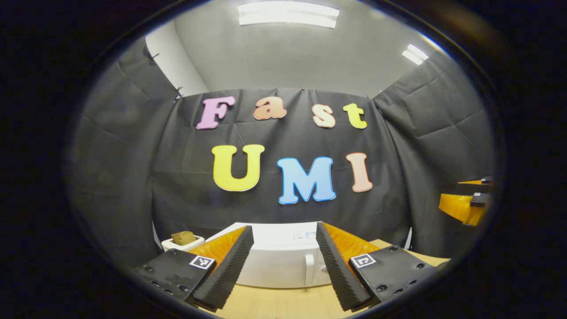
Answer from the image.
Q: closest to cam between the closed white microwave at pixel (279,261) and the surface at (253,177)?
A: the closed white microwave at pixel (279,261)
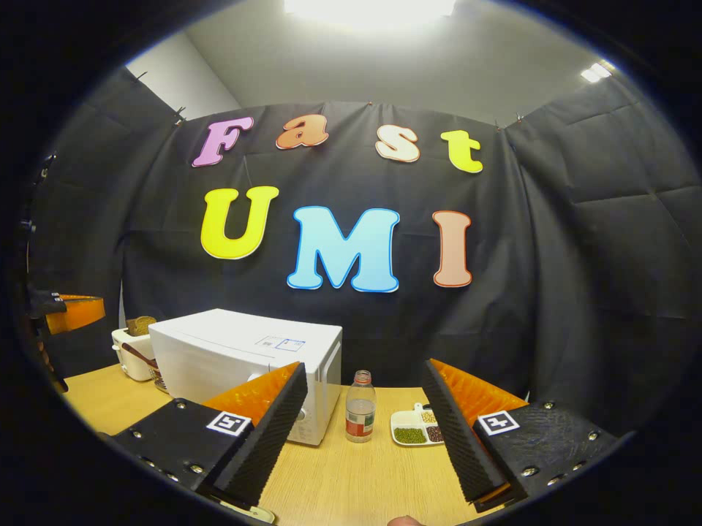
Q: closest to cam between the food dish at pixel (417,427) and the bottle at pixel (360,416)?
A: the bottle
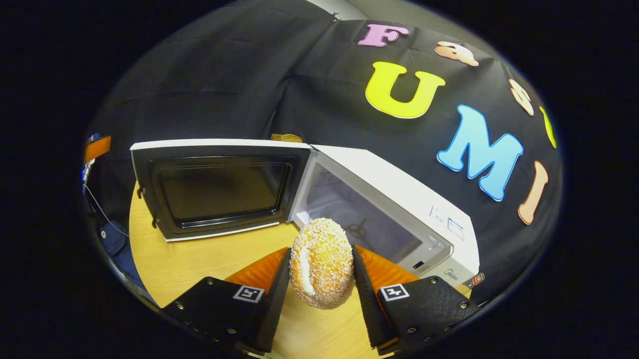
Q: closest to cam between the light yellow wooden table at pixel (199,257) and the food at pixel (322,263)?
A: the food
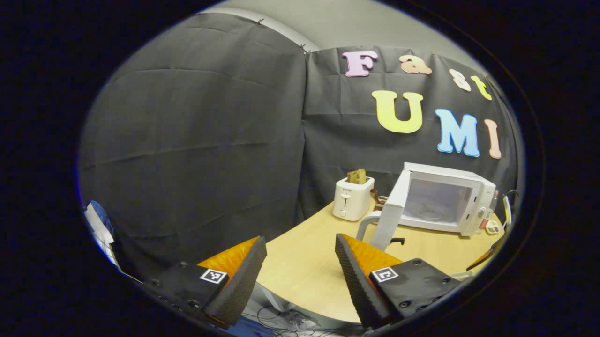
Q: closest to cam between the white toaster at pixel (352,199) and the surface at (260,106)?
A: the white toaster at pixel (352,199)
